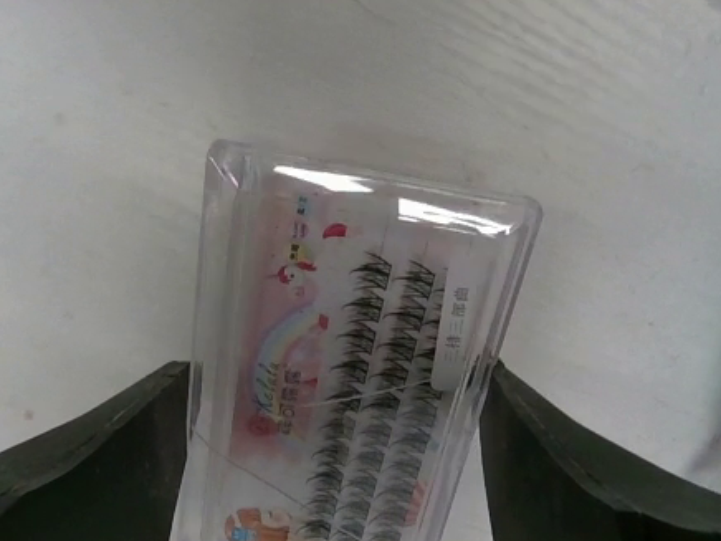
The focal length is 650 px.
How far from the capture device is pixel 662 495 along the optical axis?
0.074 metres

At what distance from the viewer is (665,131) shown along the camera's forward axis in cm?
14.3

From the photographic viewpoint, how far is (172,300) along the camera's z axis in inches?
6.41

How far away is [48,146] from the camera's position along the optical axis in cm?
15.0

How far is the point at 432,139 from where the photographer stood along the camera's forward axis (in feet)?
0.479

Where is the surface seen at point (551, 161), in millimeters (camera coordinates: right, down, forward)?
(43, -24, 147)

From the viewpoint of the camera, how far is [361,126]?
146mm

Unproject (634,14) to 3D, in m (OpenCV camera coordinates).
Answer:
(0.056, -0.053, 0.135)

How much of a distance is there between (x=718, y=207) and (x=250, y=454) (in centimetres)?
12.3

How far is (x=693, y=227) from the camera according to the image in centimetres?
15.0

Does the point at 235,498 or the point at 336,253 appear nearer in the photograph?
the point at 336,253

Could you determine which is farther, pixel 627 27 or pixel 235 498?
pixel 235 498

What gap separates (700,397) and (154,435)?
13.6 cm

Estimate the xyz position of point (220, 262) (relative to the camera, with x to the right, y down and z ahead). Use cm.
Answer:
(-3.0, -0.2, 14.0)

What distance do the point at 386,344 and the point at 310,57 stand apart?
6.4cm

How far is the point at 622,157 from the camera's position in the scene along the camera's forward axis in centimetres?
14.6

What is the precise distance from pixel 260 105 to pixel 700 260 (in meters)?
0.109

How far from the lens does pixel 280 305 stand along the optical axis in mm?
139

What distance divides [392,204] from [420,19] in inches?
1.57

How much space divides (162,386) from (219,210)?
0.039 m
